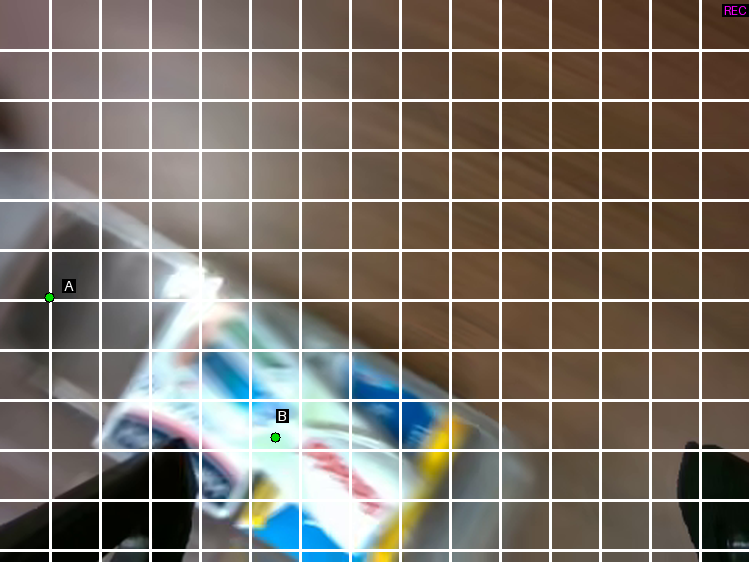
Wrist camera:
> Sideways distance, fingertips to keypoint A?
24.8 centimetres to the left
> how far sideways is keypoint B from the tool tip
8.1 centimetres to the left
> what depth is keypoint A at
30.8 centimetres
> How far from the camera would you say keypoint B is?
23.3 centimetres
